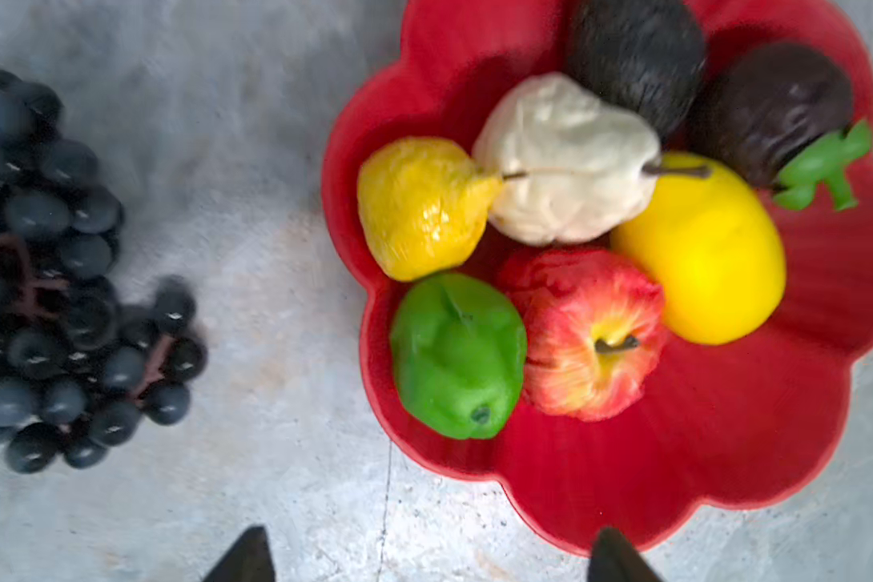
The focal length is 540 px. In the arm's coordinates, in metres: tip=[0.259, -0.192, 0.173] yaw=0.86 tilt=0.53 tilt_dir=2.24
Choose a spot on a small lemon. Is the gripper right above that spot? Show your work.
Small lemon: pixel (426, 194)
Where the gripper would land: (398, 400)
Gap right in the image ≈ 0.010 m
Gap up in the image ≈ 0.071 m
Image right, in the arm's axes = (cos(yaw), sin(yaw)) = (cos(0.86), sin(0.86)) = (0.652, 0.758)
Image up, in the arm's axes = (-sin(yaw), cos(yaw)) = (-0.758, 0.652)
Move = gap right · image right + gap up · image up = 0.010 · (0.652, 0.758) + 0.071 · (-0.758, 0.652) = (-0.047, 0.054) m
Target = tip + move = (0.259, -0.192) + (-0.047, 0.054) = (0.212, -0.138) m
Length of the move = √((-0.047)² + 0.054²) = 0.072 m
Lined up (within 0.02 m)? 0.072 ≥ 0.02, so no
